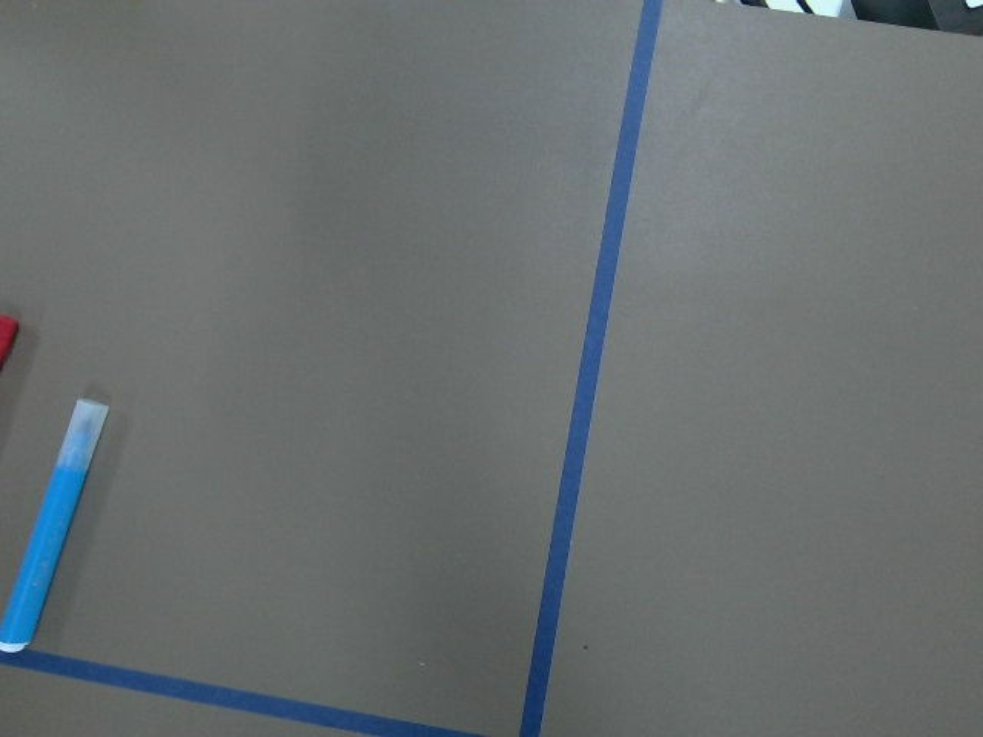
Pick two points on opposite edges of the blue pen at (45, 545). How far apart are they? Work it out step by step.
Physical size ≈ 13.2 cm
Endpoints: (9, 651), (94, 403)
Apparent size = √((94 - 9)² + (651 - 403)²) = 262 px
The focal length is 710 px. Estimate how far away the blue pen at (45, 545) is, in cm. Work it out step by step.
Distance from the camera = focal length × physical size / apparent size = 710 × 13.2 / 262 = 35.8 cm
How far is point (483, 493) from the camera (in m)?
0.367
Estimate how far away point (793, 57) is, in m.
0.376
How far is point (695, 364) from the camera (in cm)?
36.7
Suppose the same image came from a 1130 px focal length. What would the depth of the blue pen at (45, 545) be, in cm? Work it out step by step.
Distance from the camera = focal length × physical size / apparent size = 1130 × 13.2 / 262 = 56.9 cm
